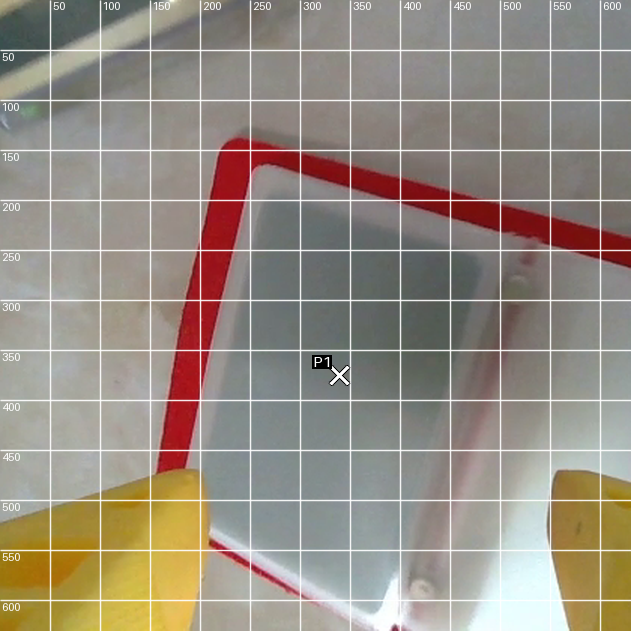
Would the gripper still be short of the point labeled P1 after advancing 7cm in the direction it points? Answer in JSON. {"estimate": false}
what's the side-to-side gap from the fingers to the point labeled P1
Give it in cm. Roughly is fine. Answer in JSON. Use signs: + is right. {"right_cm": -1}
